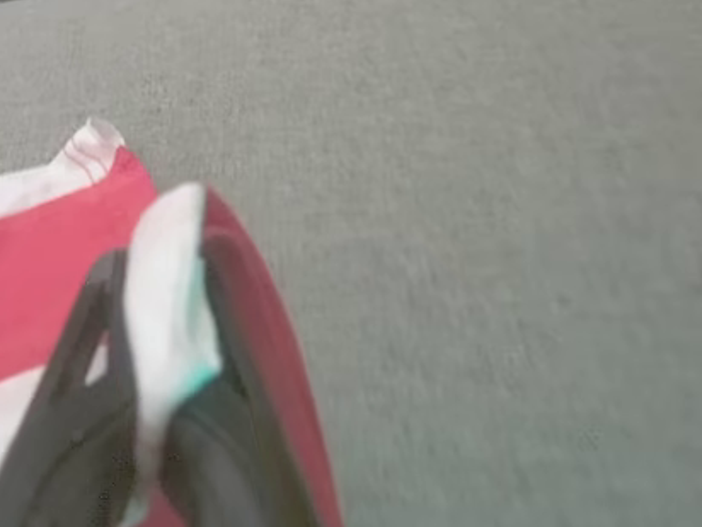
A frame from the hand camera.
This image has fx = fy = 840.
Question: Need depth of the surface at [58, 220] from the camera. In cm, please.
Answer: The camera is 24.3 cm from the surface at [58, 220].

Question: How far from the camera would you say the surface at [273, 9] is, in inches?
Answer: Maybe 12.2 in.

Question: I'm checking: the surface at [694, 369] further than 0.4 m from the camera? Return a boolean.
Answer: false

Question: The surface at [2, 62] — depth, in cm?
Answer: 30.9 cm.

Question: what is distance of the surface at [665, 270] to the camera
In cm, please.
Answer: The surface at [665, 270] sits about 23.5 cm away.

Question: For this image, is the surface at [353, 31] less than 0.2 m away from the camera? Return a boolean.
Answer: false

